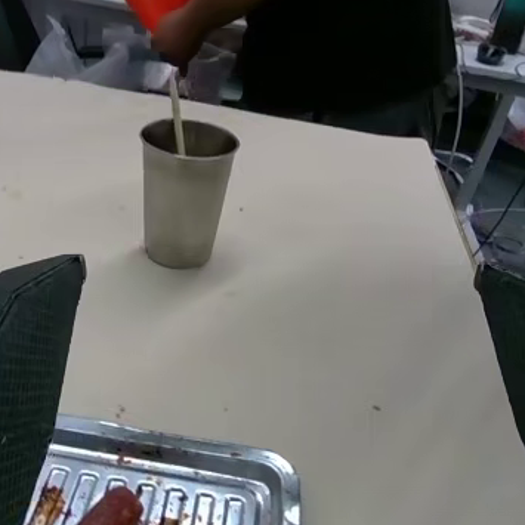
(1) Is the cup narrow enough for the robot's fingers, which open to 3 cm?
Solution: no
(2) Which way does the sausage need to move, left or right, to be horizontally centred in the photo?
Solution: right
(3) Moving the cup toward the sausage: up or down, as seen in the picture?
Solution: down
